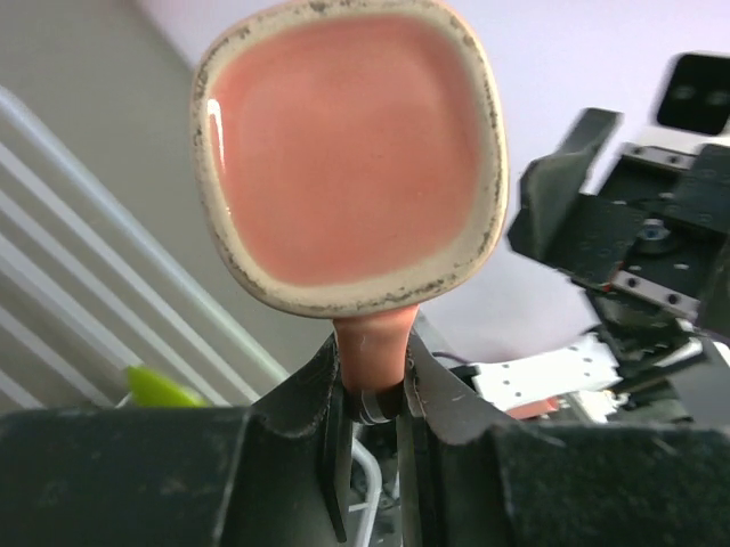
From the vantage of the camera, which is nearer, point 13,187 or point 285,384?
point 285,384

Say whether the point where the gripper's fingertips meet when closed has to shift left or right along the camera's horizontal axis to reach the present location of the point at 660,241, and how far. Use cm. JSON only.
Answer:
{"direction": "right", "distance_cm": 15.8}

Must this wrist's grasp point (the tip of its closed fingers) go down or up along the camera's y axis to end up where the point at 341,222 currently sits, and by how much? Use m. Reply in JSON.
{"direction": "up", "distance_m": 0.028}

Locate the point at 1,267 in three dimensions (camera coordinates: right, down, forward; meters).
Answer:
(-0.282, -0.005, 0.336)

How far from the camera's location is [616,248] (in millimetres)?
239

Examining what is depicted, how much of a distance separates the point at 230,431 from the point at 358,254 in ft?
0.161

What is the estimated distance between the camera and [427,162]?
79 mm

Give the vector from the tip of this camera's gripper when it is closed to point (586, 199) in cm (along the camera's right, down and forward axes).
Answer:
(12.4, -6.2, 10.7)

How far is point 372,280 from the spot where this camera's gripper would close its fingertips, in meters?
0.070

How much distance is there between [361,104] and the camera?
0.256 ft

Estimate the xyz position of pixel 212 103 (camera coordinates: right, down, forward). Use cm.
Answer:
(-2.7, -2.9, 7.6)

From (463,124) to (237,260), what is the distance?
4.6 cm

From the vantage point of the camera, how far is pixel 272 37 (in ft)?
0.244

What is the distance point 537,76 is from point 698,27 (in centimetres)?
20.1

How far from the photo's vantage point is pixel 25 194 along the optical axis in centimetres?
37.9

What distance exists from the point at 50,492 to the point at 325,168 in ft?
0.202

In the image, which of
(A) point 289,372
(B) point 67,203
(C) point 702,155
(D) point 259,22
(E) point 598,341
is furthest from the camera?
(E) point 598,341

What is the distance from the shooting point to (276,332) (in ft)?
1.764

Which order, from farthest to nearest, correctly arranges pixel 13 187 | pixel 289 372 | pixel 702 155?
1. pixel 289 372
2. pixel 13 187
3. pixel 702 155

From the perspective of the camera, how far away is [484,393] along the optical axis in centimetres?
50.6

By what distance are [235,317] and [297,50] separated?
453 millimetres

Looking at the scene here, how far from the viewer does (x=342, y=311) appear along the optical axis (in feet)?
0.266

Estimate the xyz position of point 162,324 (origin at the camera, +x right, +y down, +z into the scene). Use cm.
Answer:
(-19.8, 4.7, 42.1)

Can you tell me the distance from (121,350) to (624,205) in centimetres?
39.1

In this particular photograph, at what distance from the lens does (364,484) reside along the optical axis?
505 millimetres

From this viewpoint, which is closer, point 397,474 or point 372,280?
point 372,280

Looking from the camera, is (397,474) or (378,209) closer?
(378,209)
